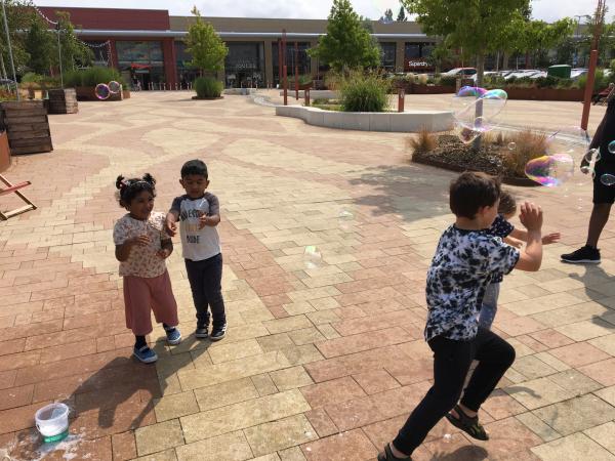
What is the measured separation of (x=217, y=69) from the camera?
41938 millimetres

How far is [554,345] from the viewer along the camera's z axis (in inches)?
151

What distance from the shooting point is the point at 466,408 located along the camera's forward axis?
2838 mm

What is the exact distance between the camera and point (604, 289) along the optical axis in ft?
15.8

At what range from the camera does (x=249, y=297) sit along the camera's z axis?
4.75m

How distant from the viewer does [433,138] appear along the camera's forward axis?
1195cm

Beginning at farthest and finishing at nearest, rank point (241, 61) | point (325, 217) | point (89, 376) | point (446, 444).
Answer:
point (241, 61), point (325, 217), point (89, 376), point (446, 444)

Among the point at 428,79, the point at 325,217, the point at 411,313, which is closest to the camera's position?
the point at 411,313

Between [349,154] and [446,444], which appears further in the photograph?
[349,154]

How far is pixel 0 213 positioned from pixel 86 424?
18.4 ft

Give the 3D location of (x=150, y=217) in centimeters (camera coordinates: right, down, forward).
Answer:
(-109, -9, 351)

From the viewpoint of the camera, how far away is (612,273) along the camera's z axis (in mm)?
5195

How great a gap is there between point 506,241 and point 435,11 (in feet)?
32.1

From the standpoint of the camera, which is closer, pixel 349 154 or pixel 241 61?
pixel 349 154

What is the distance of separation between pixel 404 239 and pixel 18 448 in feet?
15.0

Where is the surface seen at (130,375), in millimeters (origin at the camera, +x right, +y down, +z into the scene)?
(-1235, 1013, 3533)

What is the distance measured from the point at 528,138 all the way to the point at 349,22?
28.8 metres

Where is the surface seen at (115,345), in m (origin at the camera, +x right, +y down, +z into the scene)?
(-1.49, 0.90, 3.93)

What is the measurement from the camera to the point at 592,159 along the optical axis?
17.2 ft

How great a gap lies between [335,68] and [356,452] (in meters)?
37.3

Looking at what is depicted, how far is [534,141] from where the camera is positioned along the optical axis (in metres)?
9.84

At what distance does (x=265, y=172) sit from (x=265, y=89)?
140 feet

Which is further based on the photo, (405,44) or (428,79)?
(405,44)
